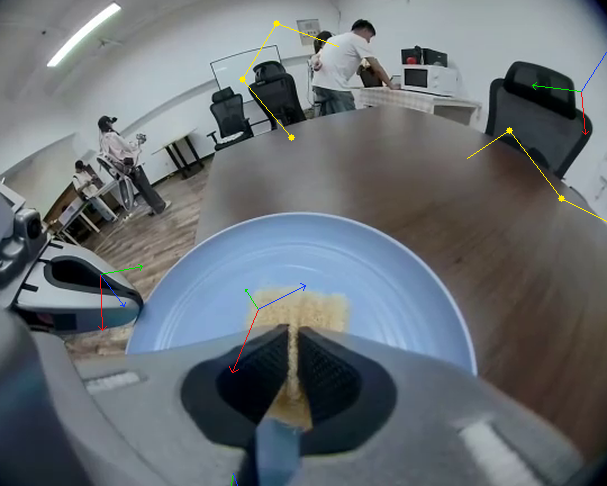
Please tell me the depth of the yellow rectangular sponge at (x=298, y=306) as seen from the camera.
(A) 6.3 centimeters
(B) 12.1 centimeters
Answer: (B)
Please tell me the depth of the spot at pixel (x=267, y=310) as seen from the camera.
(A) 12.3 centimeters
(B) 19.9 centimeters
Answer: (A)
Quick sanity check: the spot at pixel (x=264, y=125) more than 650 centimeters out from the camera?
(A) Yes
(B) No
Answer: (B)
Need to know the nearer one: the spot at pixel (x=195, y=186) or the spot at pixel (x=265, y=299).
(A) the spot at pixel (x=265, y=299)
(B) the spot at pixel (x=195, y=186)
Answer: (A)
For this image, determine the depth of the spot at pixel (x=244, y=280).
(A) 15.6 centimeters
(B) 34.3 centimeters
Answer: (A)
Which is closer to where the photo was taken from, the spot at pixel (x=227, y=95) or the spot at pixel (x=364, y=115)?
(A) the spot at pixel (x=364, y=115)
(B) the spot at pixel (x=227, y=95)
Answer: (A)
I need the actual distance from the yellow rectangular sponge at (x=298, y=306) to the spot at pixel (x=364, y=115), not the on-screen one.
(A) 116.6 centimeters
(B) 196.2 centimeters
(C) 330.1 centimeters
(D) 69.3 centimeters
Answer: (D)
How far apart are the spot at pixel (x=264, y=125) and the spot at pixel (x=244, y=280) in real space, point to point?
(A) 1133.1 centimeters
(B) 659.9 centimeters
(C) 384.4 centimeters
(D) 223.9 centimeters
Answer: (C)
